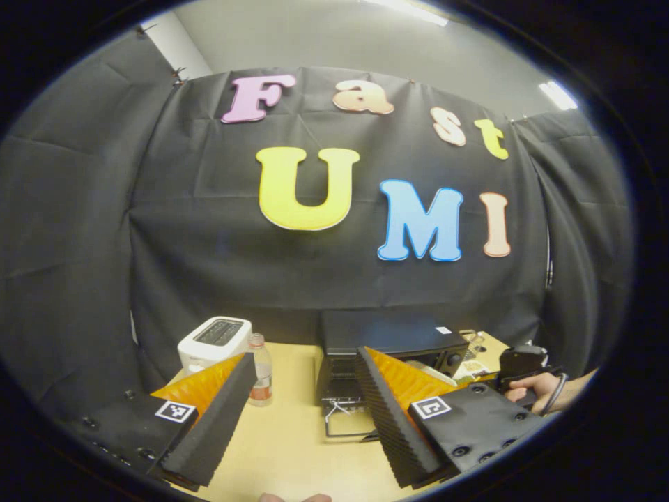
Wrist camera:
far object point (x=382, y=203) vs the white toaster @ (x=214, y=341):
Point (x=382, y=203).
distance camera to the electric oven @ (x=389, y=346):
43.0 centimeters.
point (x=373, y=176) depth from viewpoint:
75.8 centimeters.
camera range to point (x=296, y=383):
50.1 centimeters.
